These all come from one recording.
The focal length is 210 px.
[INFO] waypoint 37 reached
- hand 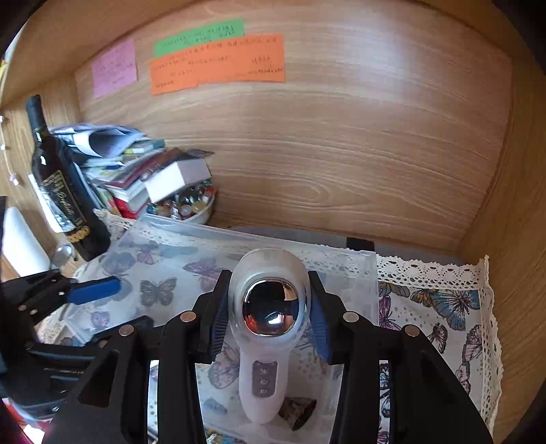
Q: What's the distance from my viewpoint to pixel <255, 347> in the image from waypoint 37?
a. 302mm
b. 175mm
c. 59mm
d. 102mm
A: d
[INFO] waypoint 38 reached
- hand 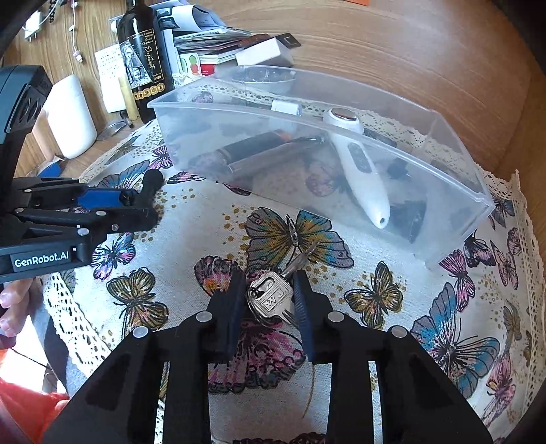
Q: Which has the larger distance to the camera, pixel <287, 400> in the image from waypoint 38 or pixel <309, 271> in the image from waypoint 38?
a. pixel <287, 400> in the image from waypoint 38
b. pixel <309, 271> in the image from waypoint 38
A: b
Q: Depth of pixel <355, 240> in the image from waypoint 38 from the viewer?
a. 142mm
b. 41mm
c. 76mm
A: a
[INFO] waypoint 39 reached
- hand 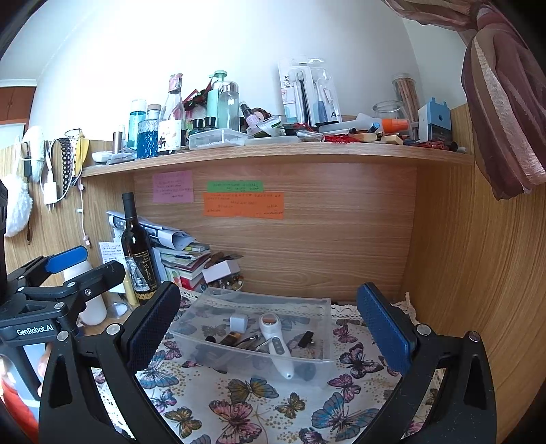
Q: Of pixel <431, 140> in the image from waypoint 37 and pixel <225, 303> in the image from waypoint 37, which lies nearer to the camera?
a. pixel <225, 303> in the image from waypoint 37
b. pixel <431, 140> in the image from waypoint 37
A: a
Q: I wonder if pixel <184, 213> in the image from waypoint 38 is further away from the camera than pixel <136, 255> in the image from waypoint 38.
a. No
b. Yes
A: b
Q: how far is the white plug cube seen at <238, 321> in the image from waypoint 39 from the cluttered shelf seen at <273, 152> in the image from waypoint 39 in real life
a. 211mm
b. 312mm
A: b
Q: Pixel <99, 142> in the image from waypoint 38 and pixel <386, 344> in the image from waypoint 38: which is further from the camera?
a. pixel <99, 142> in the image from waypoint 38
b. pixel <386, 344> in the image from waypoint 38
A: a
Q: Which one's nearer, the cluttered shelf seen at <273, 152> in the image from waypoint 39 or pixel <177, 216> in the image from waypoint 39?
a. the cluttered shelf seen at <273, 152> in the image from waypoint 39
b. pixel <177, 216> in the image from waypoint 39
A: a
